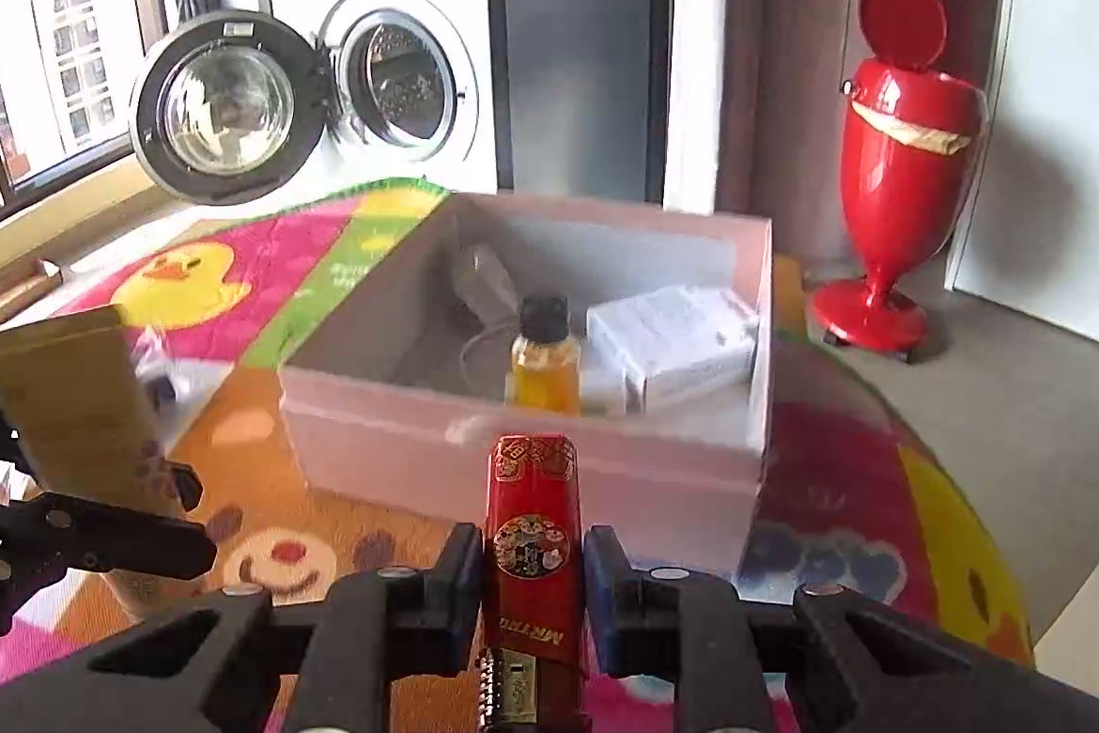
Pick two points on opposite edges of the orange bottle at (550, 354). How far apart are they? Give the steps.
True size ≈ 3.0 cm
Edges: (510, 354), (580, 354)
Apparent size = 580 - 510 = 70 px
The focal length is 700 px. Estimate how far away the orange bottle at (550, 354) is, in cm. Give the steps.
Distance from the camera = focal length × true size / apparent size = 700 × 3.0 / 70 = 30.0 cm
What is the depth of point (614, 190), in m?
1.385
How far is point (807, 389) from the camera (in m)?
0.378
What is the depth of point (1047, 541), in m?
0.897
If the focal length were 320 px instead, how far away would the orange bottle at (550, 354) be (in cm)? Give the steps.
Distance from the camera = focal length × true size / apparent size = 320 × 3.0 / 70 = 13.7 cm
